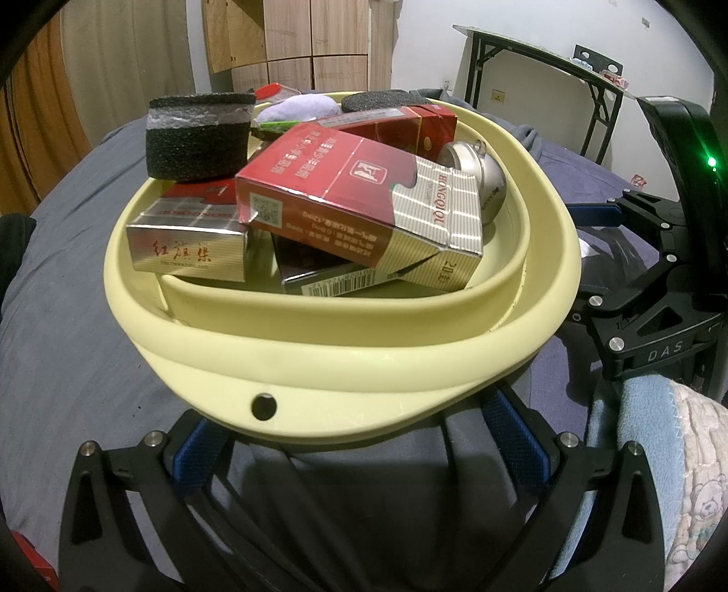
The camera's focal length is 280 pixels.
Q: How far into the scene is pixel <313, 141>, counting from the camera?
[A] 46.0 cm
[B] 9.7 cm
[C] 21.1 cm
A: B
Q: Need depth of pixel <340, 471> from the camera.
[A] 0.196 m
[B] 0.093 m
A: B
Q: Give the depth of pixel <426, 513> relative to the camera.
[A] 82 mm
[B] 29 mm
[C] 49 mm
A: A
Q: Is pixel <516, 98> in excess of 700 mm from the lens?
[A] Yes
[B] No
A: A
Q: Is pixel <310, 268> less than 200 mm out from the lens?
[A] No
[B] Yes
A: B
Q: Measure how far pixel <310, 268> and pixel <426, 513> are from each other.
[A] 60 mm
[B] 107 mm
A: B
